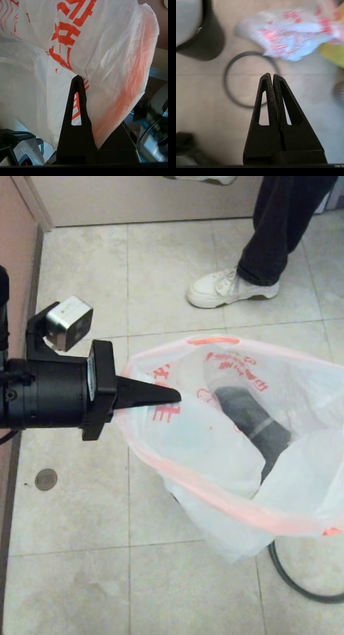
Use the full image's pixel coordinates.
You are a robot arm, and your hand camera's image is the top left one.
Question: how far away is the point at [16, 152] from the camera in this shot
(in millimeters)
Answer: 513

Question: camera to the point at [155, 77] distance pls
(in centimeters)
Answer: 75.6

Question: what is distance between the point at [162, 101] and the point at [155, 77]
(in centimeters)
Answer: 11.8

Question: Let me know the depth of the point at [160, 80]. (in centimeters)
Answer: 78.2

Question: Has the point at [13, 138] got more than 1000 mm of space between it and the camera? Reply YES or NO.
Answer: NO.

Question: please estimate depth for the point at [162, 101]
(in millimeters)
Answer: 733

